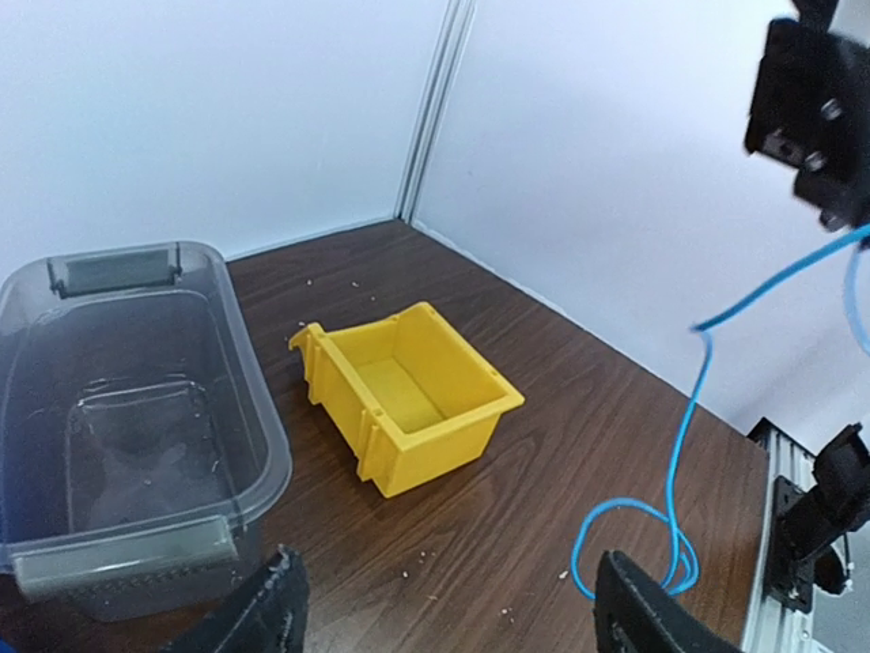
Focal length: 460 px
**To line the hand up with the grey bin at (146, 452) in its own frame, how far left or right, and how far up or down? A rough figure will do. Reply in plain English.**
Move the gripper 239mm left and 116mm down.

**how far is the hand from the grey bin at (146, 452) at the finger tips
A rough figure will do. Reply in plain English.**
It measures 316mm.

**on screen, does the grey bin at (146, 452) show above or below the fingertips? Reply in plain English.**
The grey bin at (146, 452) appears above the fingertips in the image.

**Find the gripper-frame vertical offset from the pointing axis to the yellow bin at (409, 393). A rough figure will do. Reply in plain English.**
It's 140mm down.

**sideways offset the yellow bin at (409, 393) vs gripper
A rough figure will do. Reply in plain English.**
That's 40mm left.

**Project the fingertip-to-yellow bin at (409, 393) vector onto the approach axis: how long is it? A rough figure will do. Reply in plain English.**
314mm.

